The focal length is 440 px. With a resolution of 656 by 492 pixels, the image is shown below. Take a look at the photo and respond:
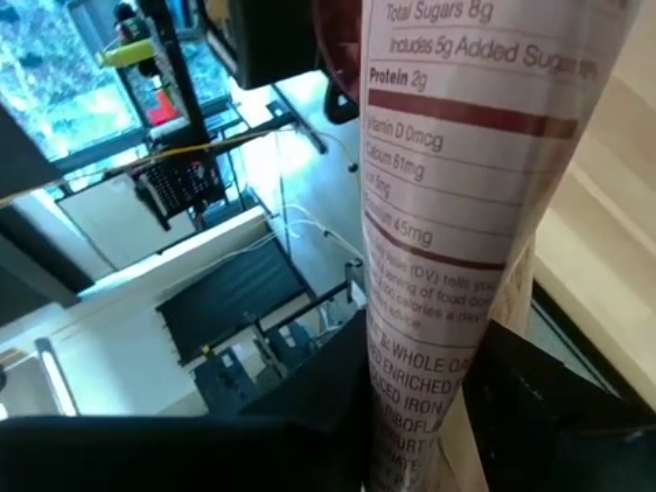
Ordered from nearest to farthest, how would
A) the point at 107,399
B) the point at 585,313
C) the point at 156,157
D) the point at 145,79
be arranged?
the point at 585,313
the point at 156,157
the point at 145,79
the point at 107,399

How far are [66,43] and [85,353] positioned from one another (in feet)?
9.193

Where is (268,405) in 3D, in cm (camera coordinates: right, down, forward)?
(-0.8, 2.2, 6.2)

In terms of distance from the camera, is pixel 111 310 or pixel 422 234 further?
pixel 111 310

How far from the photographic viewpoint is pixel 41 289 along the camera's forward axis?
434.8 centimetres

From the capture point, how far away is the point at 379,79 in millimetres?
64

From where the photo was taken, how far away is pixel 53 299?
4.511 metres

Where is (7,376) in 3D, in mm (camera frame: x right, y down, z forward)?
(-2947, 1211, 4365)

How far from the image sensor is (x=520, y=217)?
58 millimetres

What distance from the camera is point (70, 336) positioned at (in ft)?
14.989

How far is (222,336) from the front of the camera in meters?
3.792

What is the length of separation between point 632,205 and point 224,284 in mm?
4426

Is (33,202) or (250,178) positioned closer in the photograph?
(33,202)

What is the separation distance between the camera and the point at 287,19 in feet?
1.583

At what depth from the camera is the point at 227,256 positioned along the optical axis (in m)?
4.942

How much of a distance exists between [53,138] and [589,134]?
403.8 cm

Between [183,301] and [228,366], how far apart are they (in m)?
1.237
